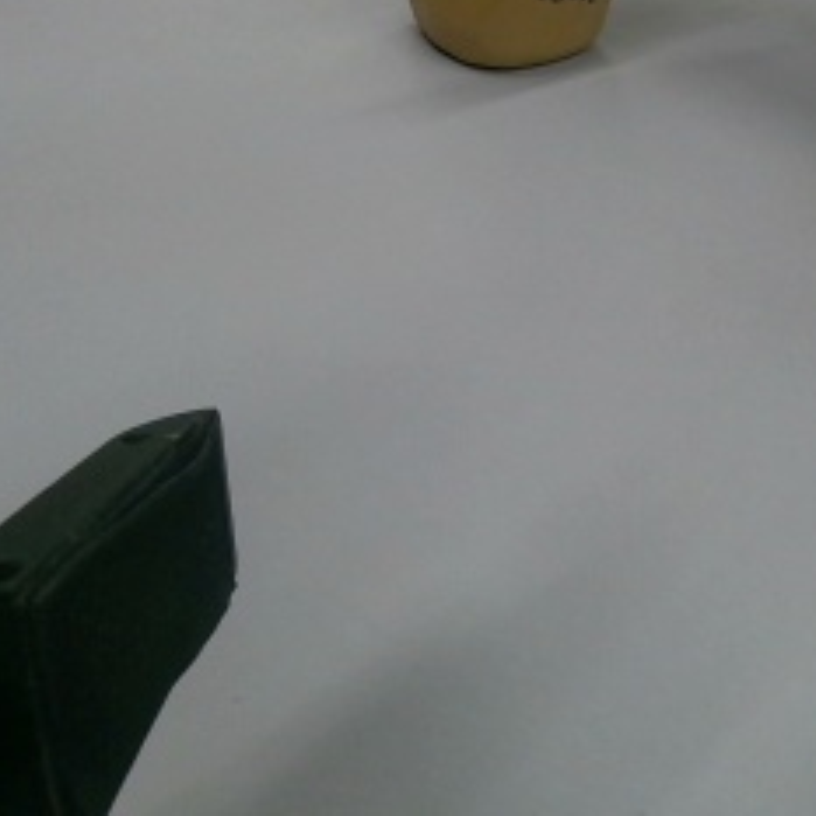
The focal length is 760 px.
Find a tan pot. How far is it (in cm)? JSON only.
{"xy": [502, 19], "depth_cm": 29.3}
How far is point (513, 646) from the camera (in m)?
0.145
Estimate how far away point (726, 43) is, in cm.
35.9
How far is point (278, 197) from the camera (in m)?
0.234
